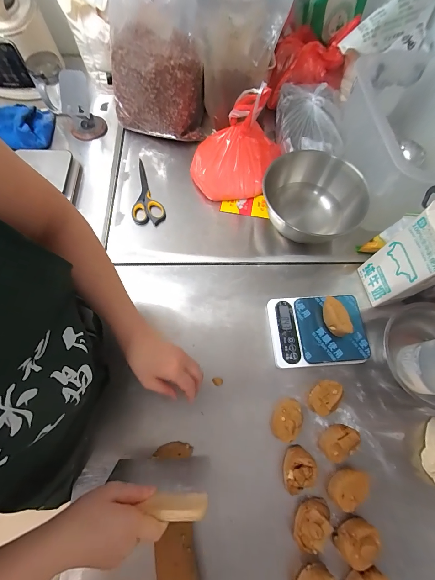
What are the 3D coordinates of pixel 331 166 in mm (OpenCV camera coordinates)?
(241, -262, 553)

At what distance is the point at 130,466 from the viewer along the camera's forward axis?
0.418m

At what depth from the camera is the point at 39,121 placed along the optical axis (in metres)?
0.682

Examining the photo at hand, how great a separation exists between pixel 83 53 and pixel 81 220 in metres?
0.676

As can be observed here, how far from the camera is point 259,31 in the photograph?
0.525 metres

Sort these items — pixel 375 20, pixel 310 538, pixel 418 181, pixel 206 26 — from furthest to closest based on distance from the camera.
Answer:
pixel 375 20 → pixel 206 26 → pixel 418 181 → pixel 310 538

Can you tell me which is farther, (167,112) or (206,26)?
(167,112)

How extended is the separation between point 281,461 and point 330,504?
9.4 cm

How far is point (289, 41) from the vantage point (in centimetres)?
66.6

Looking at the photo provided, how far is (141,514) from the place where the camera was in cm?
30.5

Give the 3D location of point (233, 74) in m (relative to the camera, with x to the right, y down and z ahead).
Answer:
(0.037, -0.513, 0.617)

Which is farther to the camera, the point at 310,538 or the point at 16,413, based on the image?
the point at 310,538

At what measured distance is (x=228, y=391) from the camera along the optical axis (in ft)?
1.576

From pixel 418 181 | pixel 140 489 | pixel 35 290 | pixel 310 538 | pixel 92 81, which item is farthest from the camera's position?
pixel 92 81

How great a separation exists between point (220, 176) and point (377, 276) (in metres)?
0.392

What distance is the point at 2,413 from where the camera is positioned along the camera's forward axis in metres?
0.219

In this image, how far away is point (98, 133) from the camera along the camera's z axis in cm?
70.1

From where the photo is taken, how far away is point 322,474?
0.436 m

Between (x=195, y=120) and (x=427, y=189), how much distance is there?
0.557 m

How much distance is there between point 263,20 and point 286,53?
0.491 ft

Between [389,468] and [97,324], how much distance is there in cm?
55.2

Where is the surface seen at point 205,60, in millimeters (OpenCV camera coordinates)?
(-28, -538, 607)

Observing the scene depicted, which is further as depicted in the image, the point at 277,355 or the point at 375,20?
the point at 375,20
